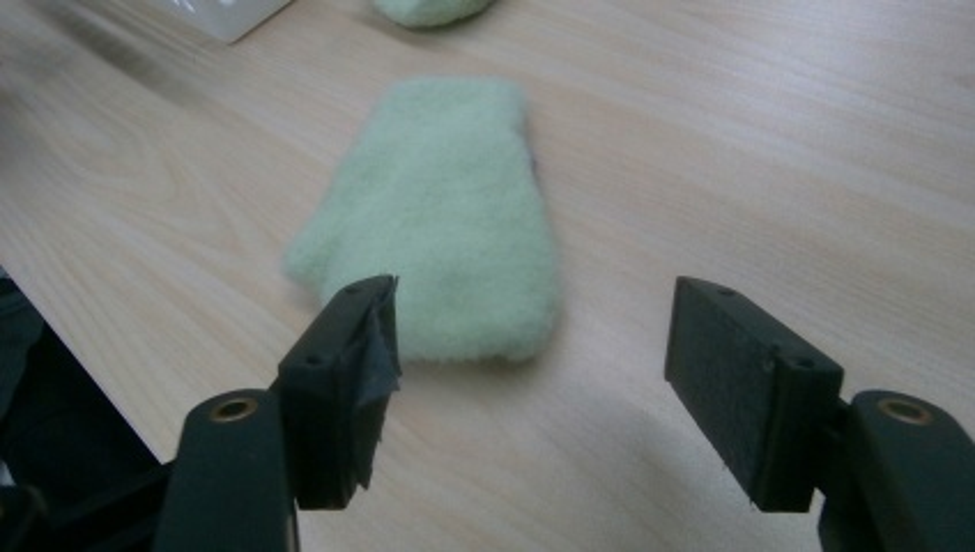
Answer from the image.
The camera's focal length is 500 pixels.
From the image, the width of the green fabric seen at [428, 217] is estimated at 80 millimetres.
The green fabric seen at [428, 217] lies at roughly 160 millimetres from the camera.
